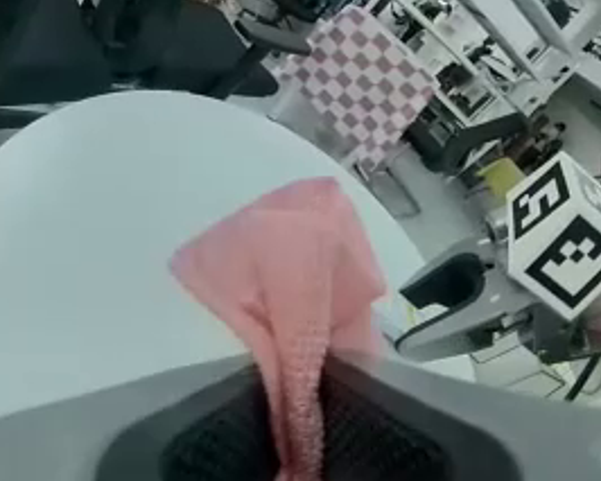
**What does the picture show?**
A gripper holds a pink cloth over a round white table in a cluttered room, with another robot gripper bearing black-and-white markers nearby.

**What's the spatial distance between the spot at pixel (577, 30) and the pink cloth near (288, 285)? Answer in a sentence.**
My estimate is 4.85 metres.

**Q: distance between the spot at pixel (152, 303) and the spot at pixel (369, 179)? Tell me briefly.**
Approximately 2.26 metres.

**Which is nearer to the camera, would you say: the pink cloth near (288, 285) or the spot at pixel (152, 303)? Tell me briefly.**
The pink cloth near (288, 285), by the look of it.

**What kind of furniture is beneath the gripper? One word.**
Table

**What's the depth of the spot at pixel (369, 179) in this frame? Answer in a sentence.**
I'd estimate 2.33 metres.

